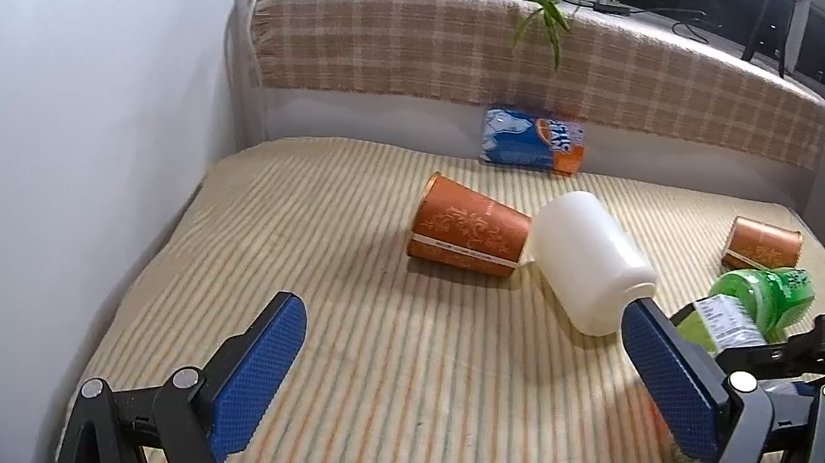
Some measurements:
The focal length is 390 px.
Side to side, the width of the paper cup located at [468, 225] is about 0.06 m.
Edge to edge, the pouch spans 0.06 m.
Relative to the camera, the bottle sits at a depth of 0.23 m.
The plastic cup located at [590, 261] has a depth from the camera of 0.25 m.
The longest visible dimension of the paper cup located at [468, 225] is 0.08 m.
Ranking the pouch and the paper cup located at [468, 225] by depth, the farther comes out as the pouch.
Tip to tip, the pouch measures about 0.12 m.
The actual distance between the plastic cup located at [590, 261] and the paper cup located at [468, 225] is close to 0.09 m.
